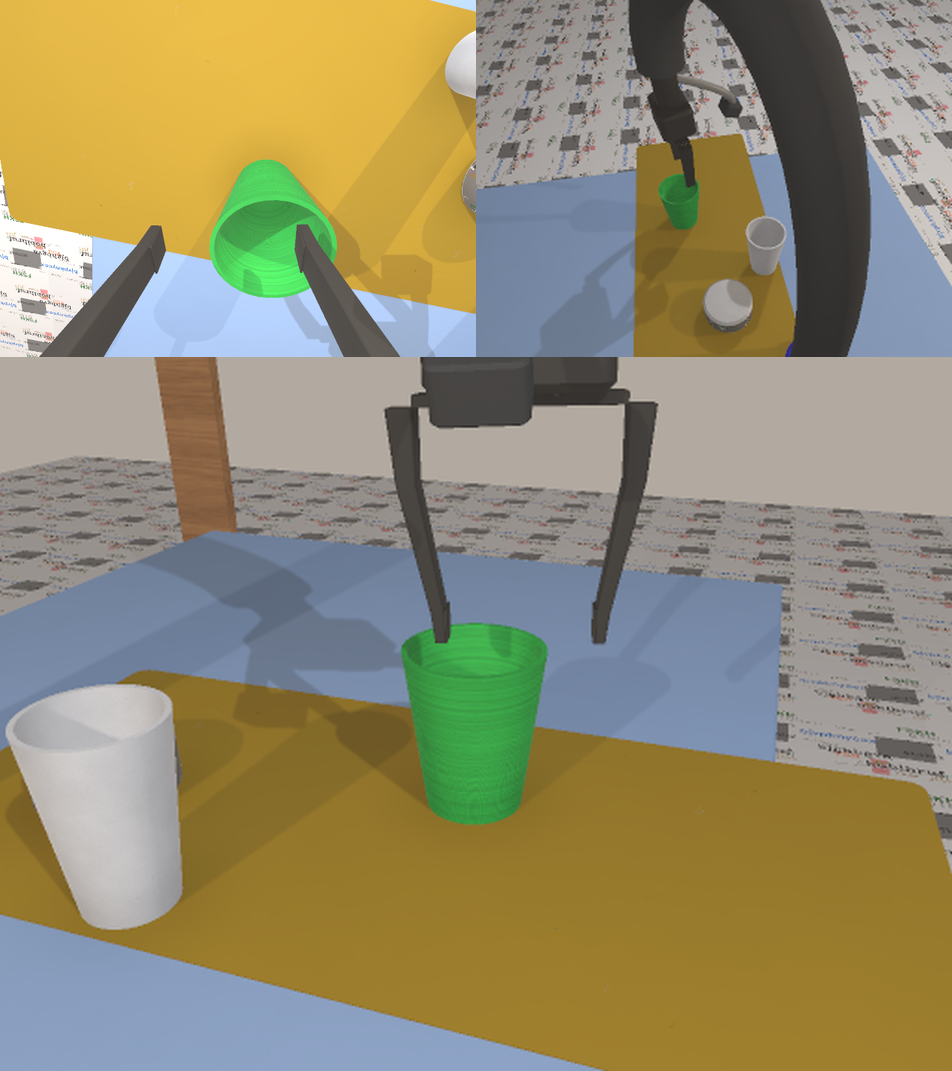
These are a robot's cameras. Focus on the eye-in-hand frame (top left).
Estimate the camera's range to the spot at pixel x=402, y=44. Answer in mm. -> 204
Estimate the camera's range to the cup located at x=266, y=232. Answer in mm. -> 238
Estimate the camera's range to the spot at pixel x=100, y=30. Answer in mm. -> 210
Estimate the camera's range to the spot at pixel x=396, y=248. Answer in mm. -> 279
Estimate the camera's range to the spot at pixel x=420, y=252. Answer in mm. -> 280
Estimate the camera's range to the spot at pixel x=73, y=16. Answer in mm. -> 207
